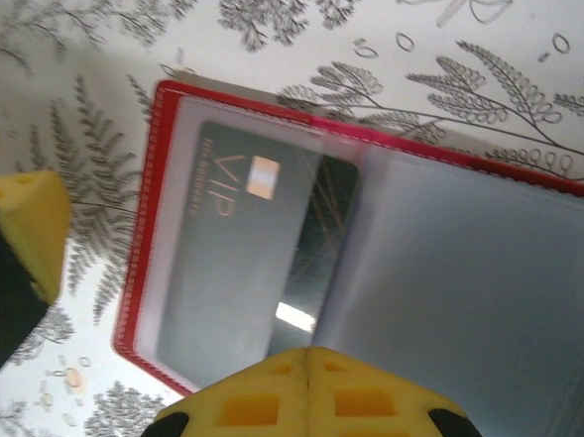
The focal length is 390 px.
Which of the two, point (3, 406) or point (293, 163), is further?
point (3, 406)

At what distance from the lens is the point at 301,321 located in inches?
4.62

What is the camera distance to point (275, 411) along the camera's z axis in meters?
0.072

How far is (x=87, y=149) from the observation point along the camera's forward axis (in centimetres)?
15.8

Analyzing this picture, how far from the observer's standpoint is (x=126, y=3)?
0.461 ft

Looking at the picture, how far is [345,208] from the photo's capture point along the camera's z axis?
108 millimetres

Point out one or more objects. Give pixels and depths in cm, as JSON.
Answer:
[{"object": "credit card", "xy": [242, 258], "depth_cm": 12.5}, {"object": "open card holder", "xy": [479, 268], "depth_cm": 9.3}]

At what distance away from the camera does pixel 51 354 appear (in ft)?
0.602

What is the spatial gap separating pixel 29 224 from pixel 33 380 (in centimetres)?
13.2

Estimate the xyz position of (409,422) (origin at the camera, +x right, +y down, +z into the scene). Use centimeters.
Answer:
(1.8, 3.2, 6.0)

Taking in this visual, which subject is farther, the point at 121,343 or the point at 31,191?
the point at 121,343

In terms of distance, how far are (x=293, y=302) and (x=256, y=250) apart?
0.066ft

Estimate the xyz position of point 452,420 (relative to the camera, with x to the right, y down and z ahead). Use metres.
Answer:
(0.025, 0.032, 0.059)

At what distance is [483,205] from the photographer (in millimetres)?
92

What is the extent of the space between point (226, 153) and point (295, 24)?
4.4 cm

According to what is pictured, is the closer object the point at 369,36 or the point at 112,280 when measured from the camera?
the point at 369,36

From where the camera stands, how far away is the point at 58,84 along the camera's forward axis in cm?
16.2

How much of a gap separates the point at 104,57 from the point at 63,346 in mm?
128
